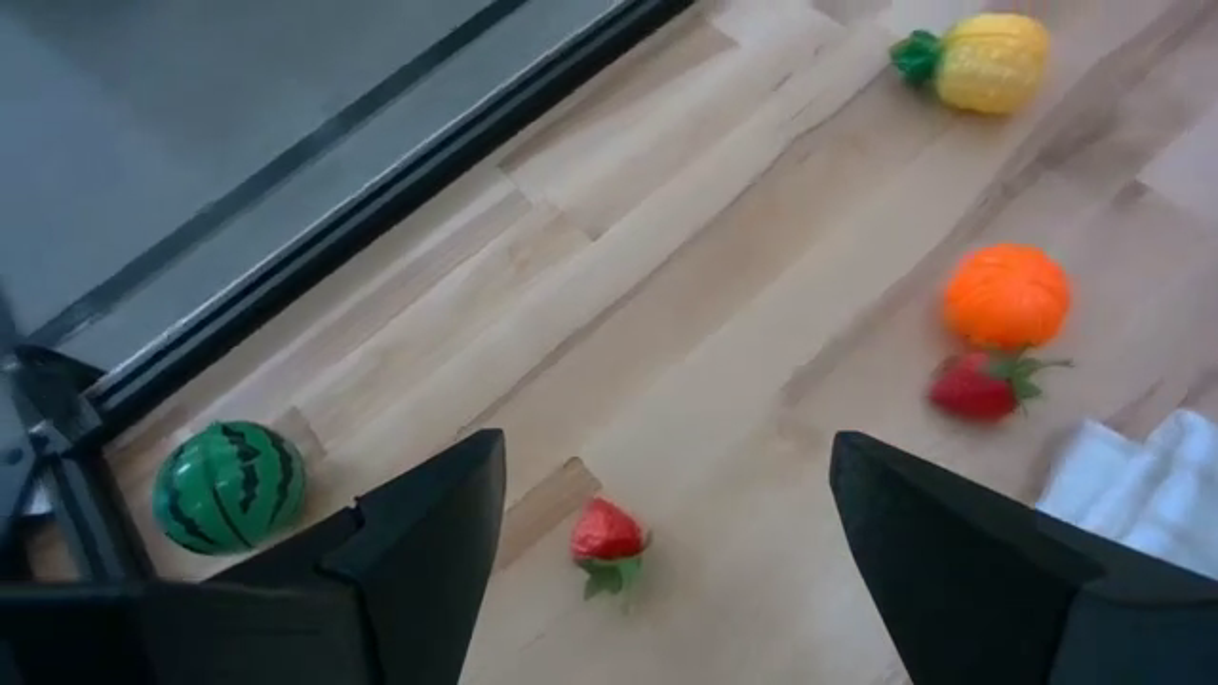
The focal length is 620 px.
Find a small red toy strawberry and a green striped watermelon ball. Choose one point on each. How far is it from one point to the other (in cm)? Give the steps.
Small red toy strawberry: at (982, 387), depth ≈ 27.5 cm
Green striped watermelon ball: at (231, 478), depth ≈ 27.2 cm
Difference across the image ≈ 33.9 cm
Depth difference = 27.5 - 27.2 = 0.3 cm
Distance = √(difference across the image² + depth difference²) = √(33.9² + 0.3²) = 33.9 cm
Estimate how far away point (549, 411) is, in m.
0.322
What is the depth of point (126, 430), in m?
0.352
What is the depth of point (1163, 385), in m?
0.286
